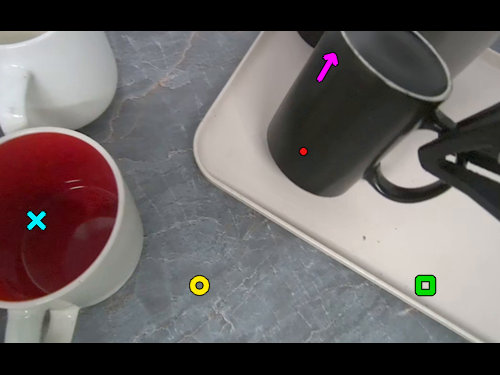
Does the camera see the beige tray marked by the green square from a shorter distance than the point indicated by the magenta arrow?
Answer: no
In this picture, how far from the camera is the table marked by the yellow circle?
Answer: 23.2 cm
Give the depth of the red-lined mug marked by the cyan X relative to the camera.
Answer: 21.6 cm
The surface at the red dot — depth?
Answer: 22.0 cm
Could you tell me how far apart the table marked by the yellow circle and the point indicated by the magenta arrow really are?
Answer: 16.6 cm
